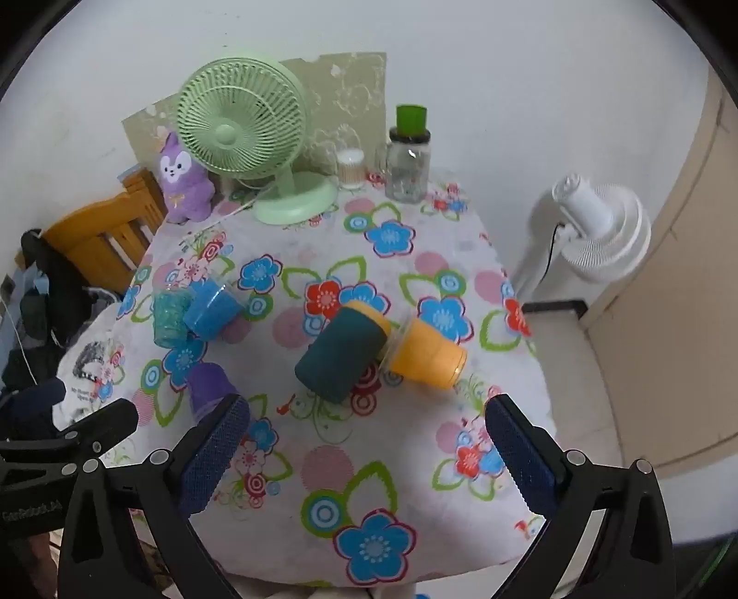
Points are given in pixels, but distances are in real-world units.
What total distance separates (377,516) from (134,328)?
1.590 feet

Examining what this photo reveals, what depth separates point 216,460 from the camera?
0.08 meters

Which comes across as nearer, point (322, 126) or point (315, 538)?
point (315, 538)

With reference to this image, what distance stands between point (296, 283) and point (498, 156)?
1.844ft

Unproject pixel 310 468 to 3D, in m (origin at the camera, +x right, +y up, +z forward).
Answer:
(-0.062, -0.169, 0.277)

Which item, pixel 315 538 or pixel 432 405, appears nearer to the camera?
pixel 315 538

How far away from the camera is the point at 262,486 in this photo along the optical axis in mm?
263

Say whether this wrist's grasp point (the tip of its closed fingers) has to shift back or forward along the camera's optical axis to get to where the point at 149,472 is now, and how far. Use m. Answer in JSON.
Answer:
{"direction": "back", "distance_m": 0.075}

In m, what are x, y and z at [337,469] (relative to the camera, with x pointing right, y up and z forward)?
(-0.031, -0.168, 0.276)

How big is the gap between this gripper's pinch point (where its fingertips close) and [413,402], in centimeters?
20.4

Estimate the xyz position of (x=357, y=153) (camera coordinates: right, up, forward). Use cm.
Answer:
(-1.8, 32.3, 50.2)

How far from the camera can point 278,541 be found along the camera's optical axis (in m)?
0.23

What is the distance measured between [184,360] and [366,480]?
30.1 centimetres

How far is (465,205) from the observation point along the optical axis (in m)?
0.52

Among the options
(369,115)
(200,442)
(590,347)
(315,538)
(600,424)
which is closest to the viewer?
(200,442)

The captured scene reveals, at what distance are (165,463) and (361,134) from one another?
62.7cm

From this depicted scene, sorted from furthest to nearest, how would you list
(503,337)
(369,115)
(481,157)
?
(481,157), (369,115), (503,337)

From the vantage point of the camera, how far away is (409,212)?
0.50 meters

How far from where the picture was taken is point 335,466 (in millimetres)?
278

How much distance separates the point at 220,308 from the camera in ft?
1.11

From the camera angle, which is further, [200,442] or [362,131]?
[362,131]

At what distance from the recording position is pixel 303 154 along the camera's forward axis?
54.3 centimetres

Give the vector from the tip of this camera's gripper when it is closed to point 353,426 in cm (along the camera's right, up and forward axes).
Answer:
(-1.6, -8.9, 17.4)

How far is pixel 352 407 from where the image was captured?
315mm

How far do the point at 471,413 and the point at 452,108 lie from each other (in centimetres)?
57.9

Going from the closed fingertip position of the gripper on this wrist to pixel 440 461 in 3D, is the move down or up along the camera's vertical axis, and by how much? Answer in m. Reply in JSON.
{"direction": "down", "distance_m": 0.125}

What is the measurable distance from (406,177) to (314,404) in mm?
404
